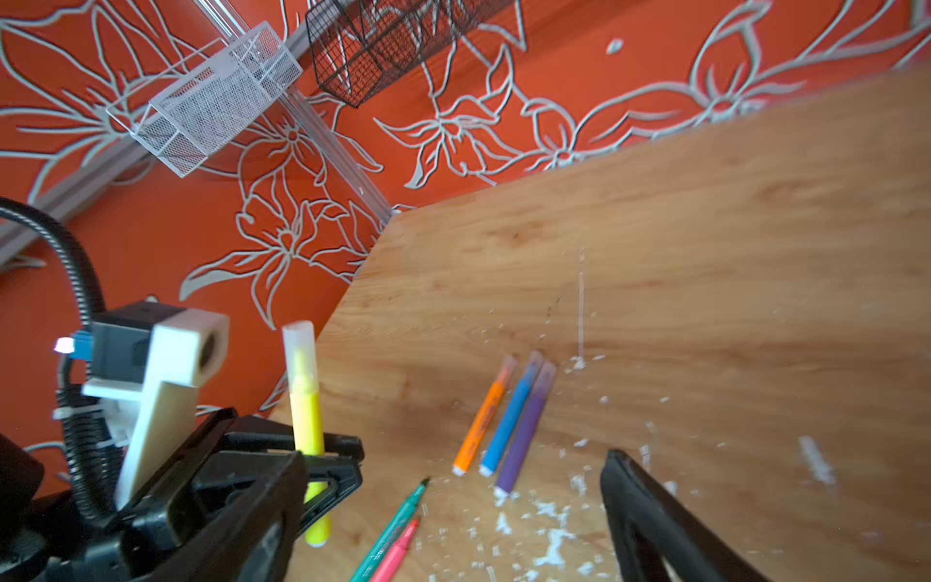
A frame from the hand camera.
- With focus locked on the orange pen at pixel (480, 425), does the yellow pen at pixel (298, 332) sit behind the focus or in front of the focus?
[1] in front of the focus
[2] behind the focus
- [1] in front of the focus
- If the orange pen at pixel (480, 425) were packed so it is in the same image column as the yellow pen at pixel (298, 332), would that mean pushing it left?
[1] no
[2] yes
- [2] yes
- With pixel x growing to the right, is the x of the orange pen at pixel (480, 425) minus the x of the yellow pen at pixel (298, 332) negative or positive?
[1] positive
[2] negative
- [1] positive
